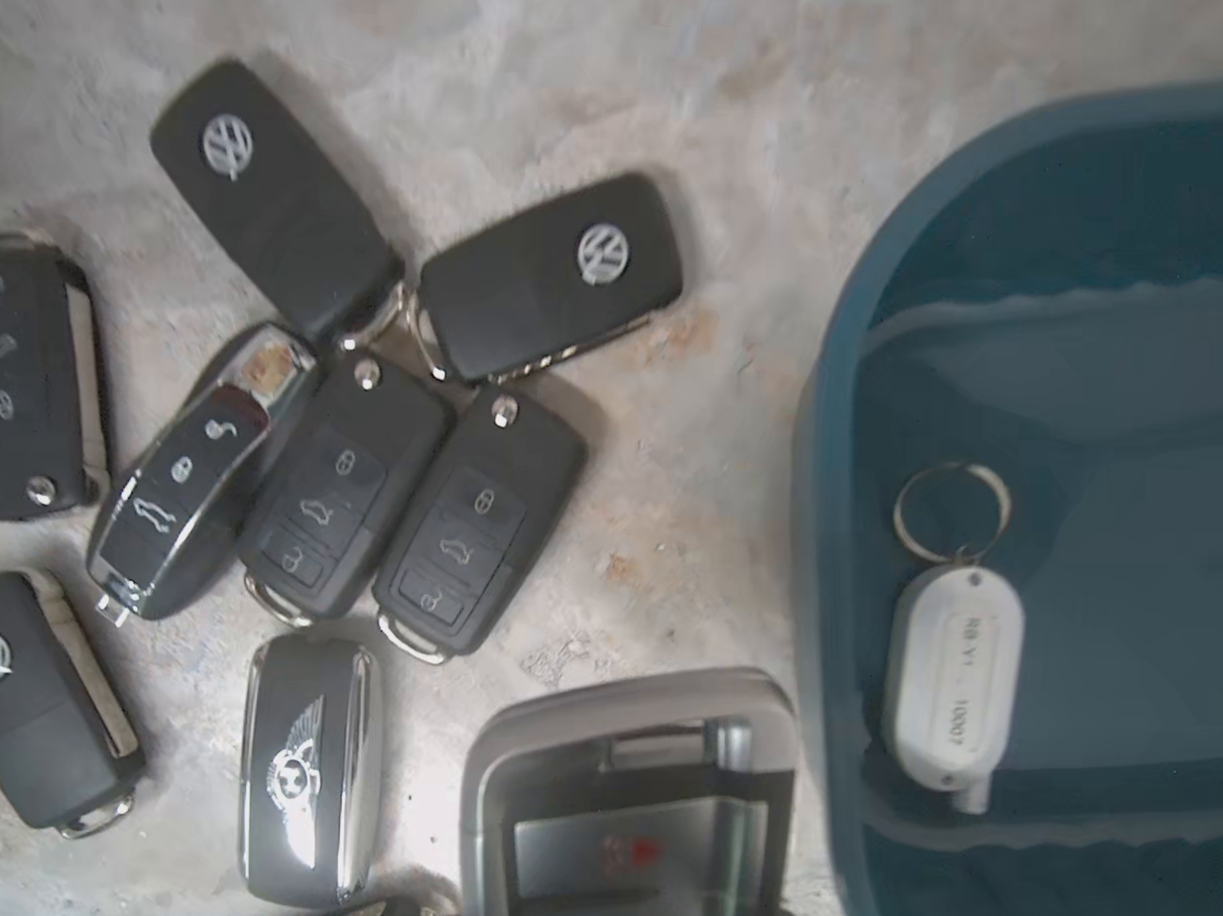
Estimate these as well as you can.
Tell me if the white tag at (958, 613) is wider than 6 centimeters. Reply YES or NO.
Answer:
NO.
Determine the length of the white tag at (958, 613). Tell me briefly.
Answer:
Maybe 5.5 centimeters.
How wide is the silver car key at (310, 737), for grasping purposes? Tell me briefly.
Answer:
Looks like 3.6 centimeters.
